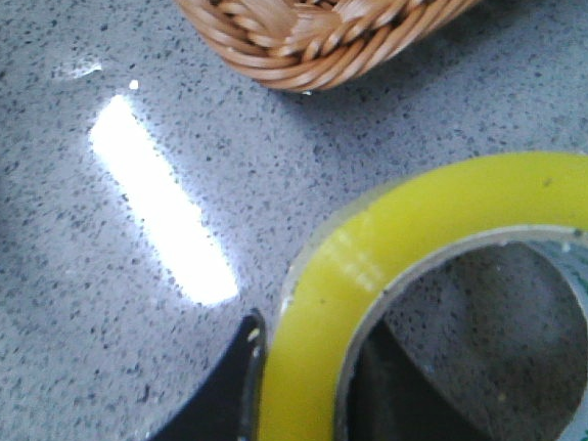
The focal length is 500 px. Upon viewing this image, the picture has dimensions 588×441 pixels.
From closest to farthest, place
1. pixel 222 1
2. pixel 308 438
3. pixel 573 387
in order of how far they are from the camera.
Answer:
pixel 308 438, pixel 222 1, pixel 573 387

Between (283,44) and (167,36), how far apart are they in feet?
0.290

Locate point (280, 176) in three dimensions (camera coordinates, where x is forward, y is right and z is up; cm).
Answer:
(20.5, -0.5, 1.8)

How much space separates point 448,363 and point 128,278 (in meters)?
0.133

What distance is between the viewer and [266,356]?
0.324ft

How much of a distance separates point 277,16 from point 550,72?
4.86 inches

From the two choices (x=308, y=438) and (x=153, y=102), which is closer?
(x=308, y=438)

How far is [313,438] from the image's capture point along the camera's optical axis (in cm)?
9.3

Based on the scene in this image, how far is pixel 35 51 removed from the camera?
8.19 inches

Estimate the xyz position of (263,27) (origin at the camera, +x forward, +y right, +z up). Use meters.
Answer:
(0.141, -0.009, 0.055)

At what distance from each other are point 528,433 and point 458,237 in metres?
0.148

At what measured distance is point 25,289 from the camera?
0.205 m

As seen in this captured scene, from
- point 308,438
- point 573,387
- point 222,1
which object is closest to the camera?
point 308,438

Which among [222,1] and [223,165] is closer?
[222,1]

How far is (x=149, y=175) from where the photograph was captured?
0.205 meters

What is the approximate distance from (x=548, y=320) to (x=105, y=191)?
7.31 inches

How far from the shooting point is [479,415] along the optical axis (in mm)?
200

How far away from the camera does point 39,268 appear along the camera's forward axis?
20.5 centimetres

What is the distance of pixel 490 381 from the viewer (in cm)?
20.1

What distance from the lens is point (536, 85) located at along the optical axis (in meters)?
0.205

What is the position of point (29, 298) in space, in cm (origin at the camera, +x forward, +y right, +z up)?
(20.4, -10.7, -3.1)

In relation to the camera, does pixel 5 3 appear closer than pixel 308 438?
No

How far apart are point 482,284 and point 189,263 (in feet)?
0.388
